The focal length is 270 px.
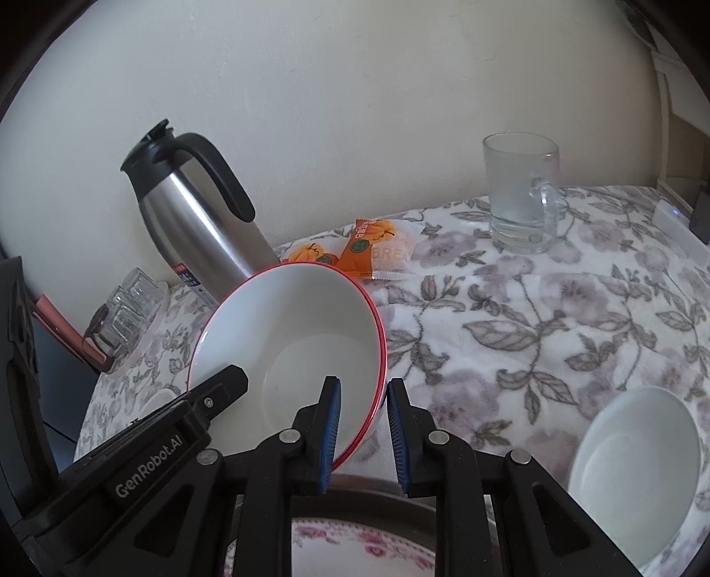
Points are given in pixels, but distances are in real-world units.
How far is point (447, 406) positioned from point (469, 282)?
12.2 cm

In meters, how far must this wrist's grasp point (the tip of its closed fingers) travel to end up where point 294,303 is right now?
0.068

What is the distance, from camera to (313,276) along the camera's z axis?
0.478 feet

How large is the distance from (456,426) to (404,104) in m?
0.376

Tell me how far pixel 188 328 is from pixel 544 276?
500 millimetres

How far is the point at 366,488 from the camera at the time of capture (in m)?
0.117

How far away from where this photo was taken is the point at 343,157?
1.150 ft

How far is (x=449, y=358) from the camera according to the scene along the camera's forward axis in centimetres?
21.2

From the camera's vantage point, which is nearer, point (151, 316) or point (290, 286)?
point (290, 286)

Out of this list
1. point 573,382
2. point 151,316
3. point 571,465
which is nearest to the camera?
point 571,465

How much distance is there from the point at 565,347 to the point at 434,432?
0.541 feet

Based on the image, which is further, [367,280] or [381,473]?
[367,280]

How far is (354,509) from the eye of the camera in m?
0.113

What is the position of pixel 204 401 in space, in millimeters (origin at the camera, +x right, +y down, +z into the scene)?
(-74, 42, 110)

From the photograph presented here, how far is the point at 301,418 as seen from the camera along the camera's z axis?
92mm

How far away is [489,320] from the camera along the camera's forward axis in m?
0.215

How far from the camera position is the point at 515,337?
0.642ft

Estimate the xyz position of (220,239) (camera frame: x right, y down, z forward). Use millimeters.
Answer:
(-161, -86, 279)

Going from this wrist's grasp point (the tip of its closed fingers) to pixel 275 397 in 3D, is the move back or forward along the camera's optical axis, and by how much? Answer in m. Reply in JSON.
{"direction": "forward", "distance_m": 0.037}

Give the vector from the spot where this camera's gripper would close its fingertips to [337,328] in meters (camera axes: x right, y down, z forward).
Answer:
(-0.015, -0.027, 0.037)

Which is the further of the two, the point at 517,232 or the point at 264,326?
the point at 517,232

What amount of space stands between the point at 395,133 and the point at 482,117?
129 mm

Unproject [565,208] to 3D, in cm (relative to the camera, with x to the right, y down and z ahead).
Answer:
(27.2, -13.8, 26.7)

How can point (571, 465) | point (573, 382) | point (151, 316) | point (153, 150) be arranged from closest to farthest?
1. point (571, 465)
2. point (573, 382)
3. point (153, 150)
4. point (151, 316)

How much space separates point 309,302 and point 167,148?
0.812 feet

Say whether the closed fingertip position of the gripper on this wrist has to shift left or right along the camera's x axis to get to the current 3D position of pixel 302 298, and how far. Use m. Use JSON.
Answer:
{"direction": "left", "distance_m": 0.035}

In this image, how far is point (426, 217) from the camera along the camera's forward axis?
13.61 inches
